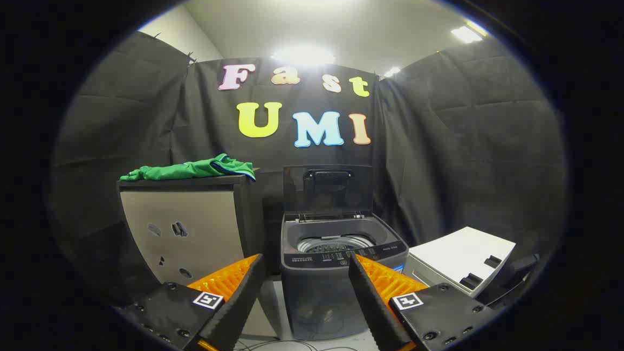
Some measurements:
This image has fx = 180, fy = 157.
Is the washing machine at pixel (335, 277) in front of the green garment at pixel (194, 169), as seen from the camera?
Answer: no
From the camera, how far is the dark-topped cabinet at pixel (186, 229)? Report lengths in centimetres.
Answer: 30.5 cm
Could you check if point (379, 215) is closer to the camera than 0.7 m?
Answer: no
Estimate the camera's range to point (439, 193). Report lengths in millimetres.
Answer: 849 mm
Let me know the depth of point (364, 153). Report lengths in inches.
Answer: 52.1 in
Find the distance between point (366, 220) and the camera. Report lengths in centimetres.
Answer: 65.6 cm
